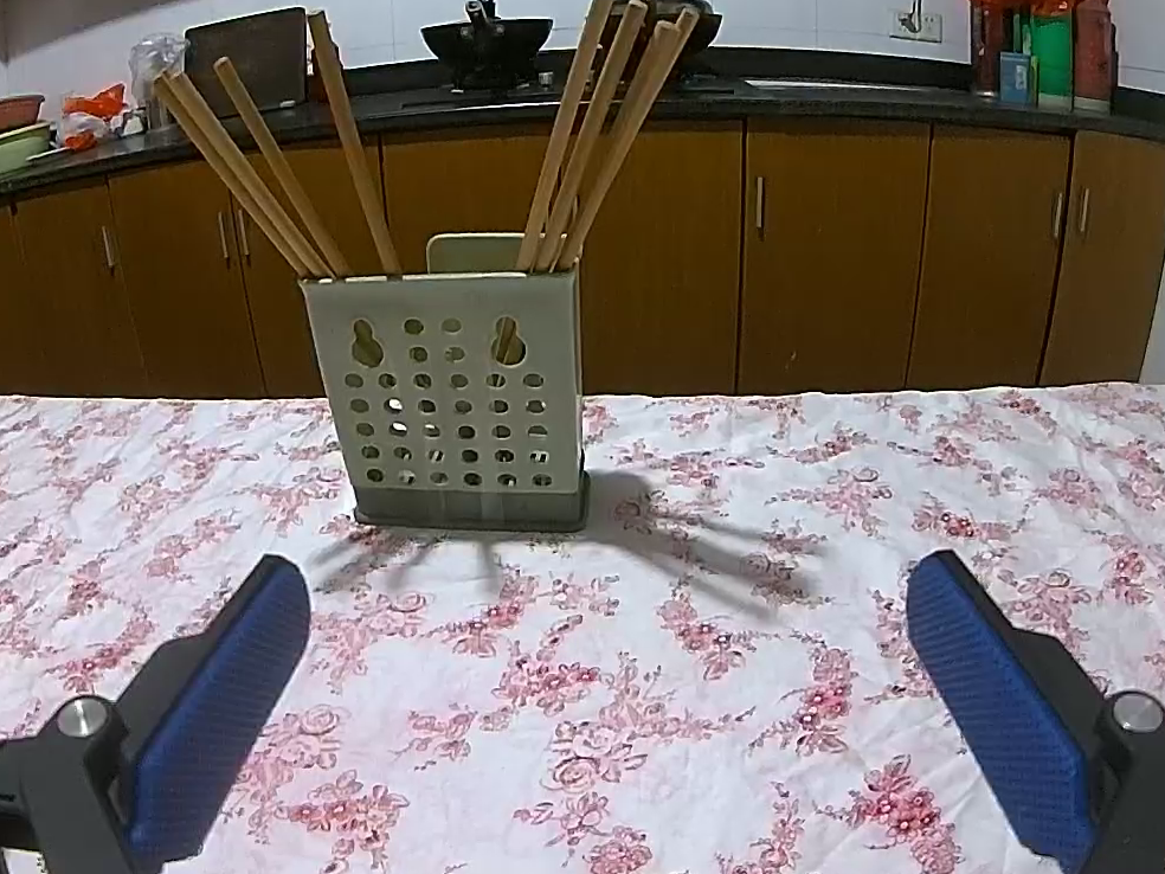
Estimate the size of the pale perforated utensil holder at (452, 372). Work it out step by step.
Physical span ≈ 15.6 cm
Edges: (438, 236), (450, 527)
Span in pixels = √((450 - 438)² + (527 - 236)²) = 291 px
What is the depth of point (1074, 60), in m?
1.595
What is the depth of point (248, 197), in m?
0.292
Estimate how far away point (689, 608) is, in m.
0.324
